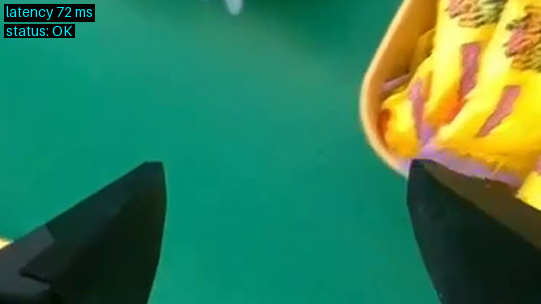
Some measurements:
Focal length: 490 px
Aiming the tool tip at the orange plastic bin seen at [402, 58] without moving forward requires 5.4 centimetres to the right and 0.3 centimetres up.
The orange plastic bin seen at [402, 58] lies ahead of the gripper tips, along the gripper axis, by 9.4 centimetres.
